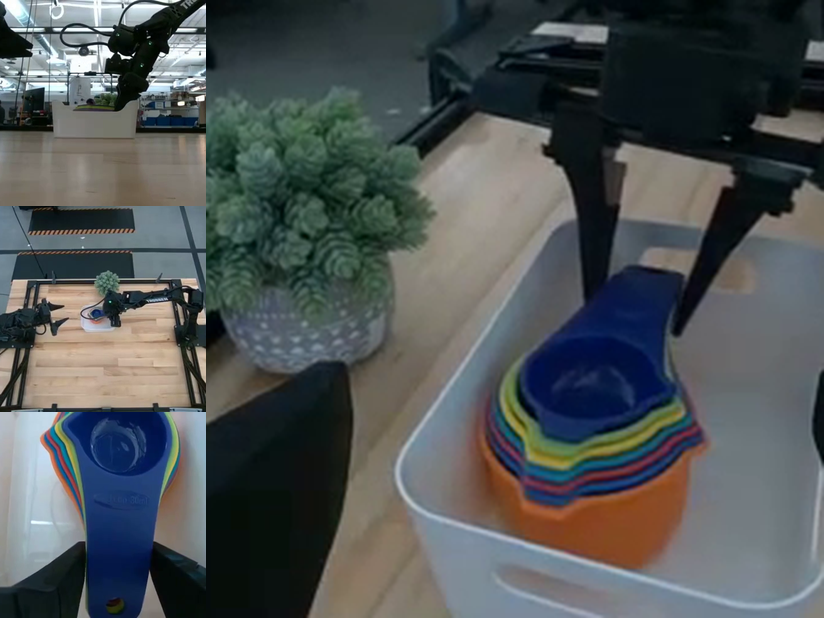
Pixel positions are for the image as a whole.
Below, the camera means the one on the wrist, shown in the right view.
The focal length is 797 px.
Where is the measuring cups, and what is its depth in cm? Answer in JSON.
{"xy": [584, 435], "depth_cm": 27.4}
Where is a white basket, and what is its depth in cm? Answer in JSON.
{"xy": [597, 614], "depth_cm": 24.6}
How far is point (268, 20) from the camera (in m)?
3.735
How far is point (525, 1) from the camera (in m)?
3.618
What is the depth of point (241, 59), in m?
3.300
